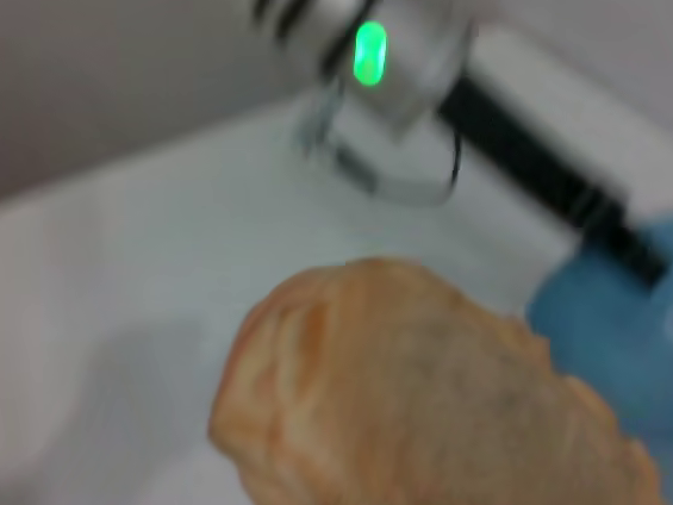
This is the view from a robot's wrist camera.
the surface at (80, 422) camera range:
45 cm
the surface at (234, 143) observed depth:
66 cm
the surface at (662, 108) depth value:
60 cm
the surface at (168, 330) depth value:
50 cm
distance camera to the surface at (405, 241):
53 cm
